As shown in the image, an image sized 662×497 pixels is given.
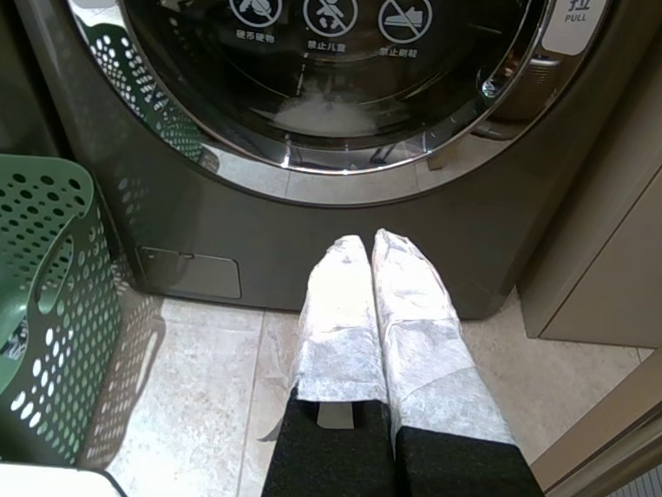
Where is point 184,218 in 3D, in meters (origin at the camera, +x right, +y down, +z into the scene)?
(-0.211, -0.044, 0.814)

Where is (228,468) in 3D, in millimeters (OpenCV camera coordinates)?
(-149, 321, 809)

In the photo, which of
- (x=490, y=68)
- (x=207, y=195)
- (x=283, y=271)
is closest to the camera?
(x=490, y=68)

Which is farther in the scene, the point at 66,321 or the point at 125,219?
the point at 125,219

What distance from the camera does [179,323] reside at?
960 mm

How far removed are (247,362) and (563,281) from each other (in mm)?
520

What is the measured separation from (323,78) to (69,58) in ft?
0.936

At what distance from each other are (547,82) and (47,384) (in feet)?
2.128

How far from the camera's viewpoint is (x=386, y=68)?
60.7 cm

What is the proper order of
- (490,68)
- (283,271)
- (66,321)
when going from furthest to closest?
(283,271) > (66,321) > (490,68)

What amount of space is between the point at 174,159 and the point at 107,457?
445 mm

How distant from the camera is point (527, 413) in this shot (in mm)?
912

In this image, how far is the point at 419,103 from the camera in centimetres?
64.1

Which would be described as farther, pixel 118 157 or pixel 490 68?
pixel 118 157

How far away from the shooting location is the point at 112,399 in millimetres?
861

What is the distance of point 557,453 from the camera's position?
0.591 m

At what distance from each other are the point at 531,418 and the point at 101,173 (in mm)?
759

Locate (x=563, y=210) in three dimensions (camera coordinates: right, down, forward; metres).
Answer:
(0.341, -0.056, 0.826)

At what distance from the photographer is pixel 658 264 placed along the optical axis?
2.640 feet

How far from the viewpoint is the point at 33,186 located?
2.540 feet

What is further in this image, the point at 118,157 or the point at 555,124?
the point at 118,157

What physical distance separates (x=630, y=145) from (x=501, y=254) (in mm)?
230

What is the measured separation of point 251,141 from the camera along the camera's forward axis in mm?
684
